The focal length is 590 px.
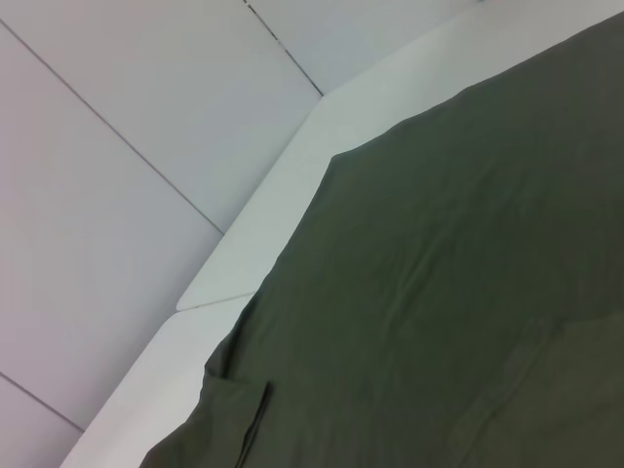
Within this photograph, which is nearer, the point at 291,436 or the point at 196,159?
the point at 291,436

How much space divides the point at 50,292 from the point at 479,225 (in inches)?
25.64

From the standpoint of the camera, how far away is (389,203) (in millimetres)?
675

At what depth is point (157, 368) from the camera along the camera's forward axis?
80.9cm

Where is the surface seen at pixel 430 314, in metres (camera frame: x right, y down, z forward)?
(0.091, 0.063, 0.475)

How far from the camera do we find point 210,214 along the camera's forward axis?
1.067 metres

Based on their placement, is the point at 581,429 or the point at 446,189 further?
the point at 446,189

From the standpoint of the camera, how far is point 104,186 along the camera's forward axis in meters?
0.952

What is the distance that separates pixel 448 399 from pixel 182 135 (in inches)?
31.06

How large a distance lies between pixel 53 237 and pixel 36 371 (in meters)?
0.197

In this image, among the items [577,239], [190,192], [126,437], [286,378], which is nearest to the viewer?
[577,239]

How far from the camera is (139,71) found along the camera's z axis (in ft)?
3.326

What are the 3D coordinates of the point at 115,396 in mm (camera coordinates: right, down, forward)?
(-284, 225, 837)

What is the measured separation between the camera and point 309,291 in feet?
2.143

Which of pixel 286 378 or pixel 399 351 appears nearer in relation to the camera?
pixel 399 351

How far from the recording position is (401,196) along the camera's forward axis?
26.29 inches

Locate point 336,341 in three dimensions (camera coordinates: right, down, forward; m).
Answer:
(0.018, 0.097, 0.541)

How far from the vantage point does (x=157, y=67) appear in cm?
103.5

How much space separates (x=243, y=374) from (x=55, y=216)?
457mm

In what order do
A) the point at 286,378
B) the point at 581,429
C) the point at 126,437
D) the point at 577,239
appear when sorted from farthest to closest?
1. the point at 126,437
2. the point at 286,378
3. the point at 577,239
4. the point at 581,429

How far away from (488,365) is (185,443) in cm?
33.4

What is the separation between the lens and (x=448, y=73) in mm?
856

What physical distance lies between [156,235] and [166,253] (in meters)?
0.035
